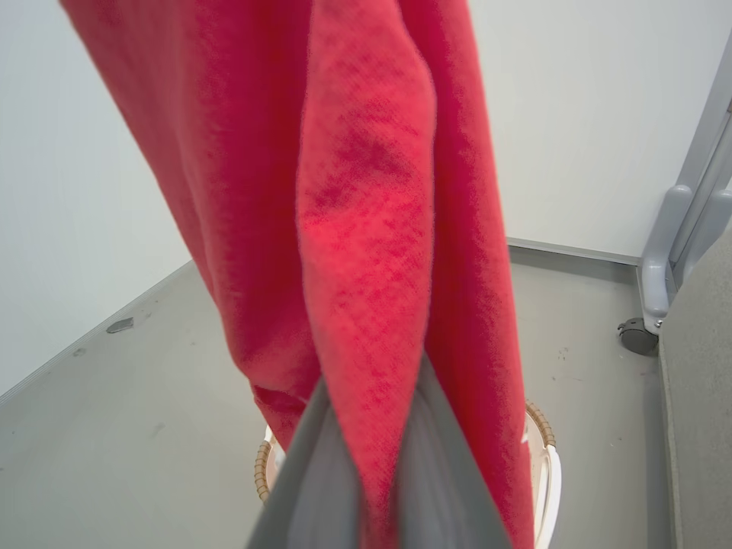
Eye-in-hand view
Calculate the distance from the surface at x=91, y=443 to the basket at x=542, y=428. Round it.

Around 70 cm, point to point.

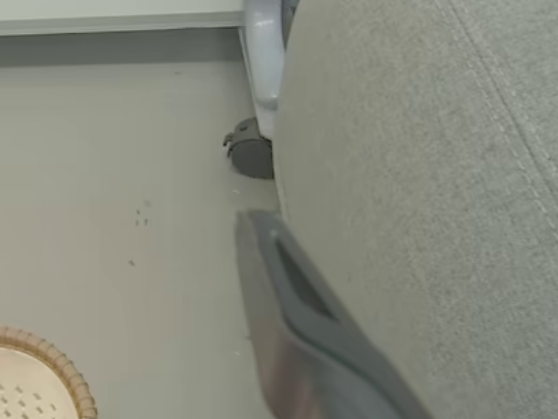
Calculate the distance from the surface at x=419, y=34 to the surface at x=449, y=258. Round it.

Around 12 cm, point to point.

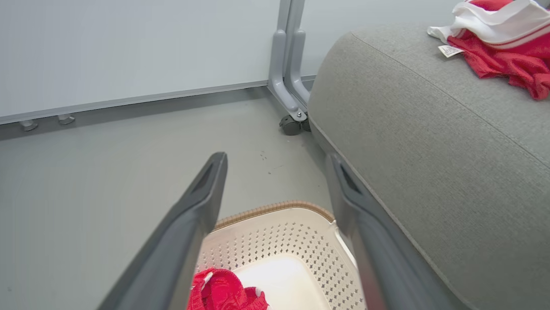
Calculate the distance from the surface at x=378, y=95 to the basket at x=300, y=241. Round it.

Around 29 cm, point to point.

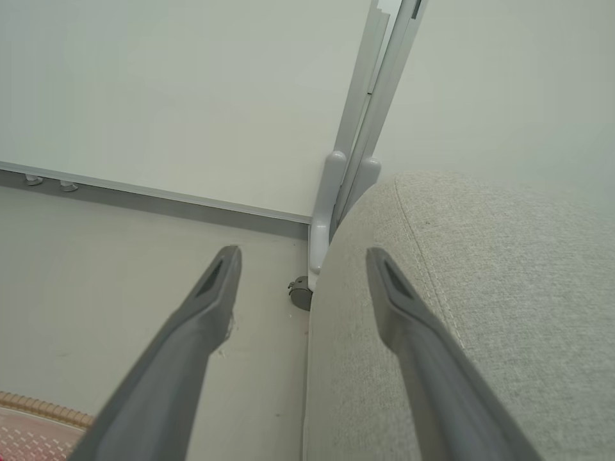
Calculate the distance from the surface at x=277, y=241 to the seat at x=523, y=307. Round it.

Around 57 cm, point to point.

